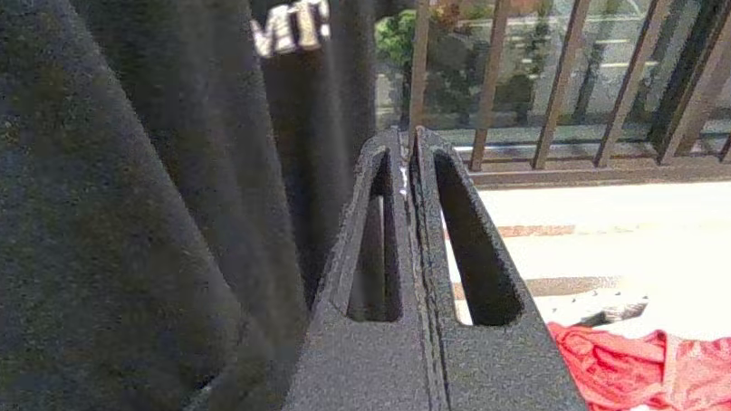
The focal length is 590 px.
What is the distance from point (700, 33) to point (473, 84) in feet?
1.294

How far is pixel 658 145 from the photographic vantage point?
3.901ft

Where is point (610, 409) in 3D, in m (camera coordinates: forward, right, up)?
(0.813, 0.324, -0.269)

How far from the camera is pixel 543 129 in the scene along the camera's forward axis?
1.155 meters

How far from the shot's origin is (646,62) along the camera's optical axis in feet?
3.444

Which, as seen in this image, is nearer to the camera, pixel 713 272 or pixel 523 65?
pixel 523 65

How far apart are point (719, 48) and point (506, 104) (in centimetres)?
36.2

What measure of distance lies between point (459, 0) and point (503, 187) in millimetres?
414

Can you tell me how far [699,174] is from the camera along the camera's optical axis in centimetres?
120.0

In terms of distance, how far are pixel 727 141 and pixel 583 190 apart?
0.290 meters

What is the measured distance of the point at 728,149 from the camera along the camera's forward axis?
1.176 metres

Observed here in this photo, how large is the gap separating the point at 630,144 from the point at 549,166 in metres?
0.180

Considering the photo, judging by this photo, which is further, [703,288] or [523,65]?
[703,288]

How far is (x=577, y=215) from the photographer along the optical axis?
46.26 inches

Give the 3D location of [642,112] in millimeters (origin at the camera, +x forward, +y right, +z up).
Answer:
(1159, 537, 183)

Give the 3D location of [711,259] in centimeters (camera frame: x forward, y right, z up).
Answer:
(131.2, 74.7, -11.4)

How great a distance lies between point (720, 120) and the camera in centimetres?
115.9

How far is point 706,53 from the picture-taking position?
1.023 metres

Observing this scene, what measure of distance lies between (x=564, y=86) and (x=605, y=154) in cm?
18.3

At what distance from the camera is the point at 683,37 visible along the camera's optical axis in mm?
1029
